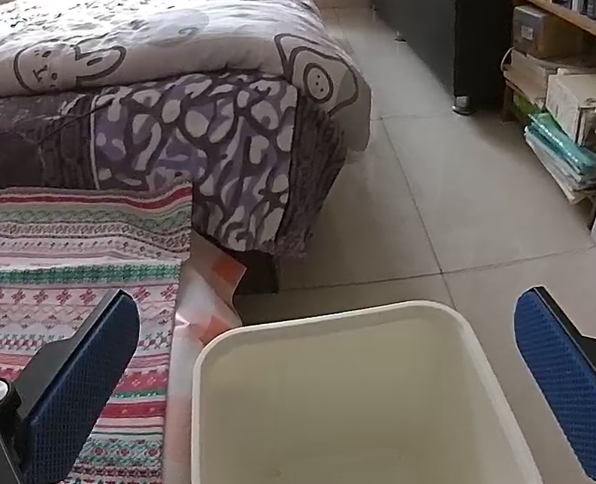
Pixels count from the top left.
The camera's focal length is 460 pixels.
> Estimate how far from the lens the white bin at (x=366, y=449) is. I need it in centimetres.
The depth is 50.0 centimetres.
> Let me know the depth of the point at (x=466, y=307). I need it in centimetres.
Depth: 71.0 centimetres.
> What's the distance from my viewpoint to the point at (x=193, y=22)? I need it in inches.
I'd estimate 24.6 inches.
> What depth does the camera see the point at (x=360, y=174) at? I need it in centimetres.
Approximately 102.3 centimetres.
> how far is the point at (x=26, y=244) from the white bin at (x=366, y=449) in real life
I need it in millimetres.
Looks like 458 millimetres.
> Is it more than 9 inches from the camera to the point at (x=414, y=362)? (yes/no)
yes
